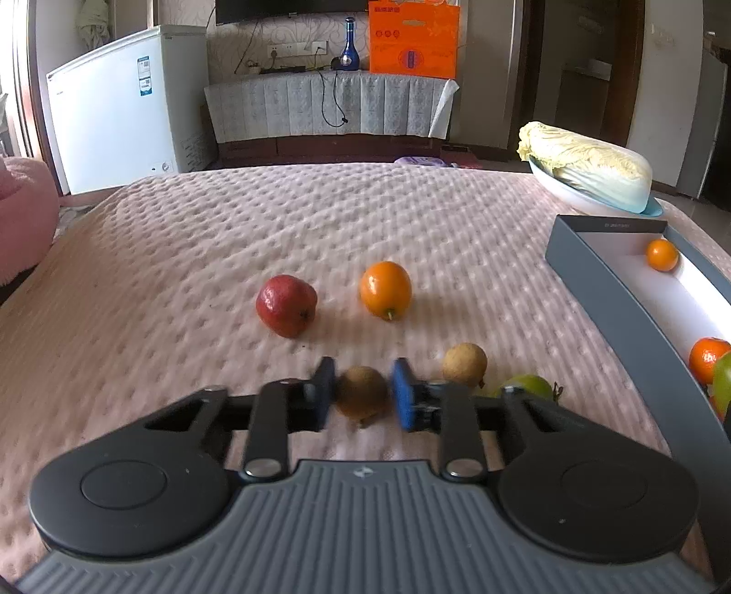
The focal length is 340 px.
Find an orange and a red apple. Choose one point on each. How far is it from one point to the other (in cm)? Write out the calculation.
Orange: at (385, 289), depth ~ 19.5 cm
Red apple: at (287, 305), depth ~ 18.1 cm
Gap in the image plane ~ 5.4 cm
Depth gap = 19.5 - 18.1 = 1.4 cm
Total distance = sqrt(gap in the image plane**2 + depth gap**2) = sqrt(5.4**2 + 1.4**2) = 5.6 cm
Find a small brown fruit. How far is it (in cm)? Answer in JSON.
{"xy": [362, 396], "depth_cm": 14.0}
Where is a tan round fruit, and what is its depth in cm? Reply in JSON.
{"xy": [465, 364], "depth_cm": 15.8}
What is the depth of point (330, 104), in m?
1.453
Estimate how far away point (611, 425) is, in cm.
14.0
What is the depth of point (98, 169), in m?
1.334
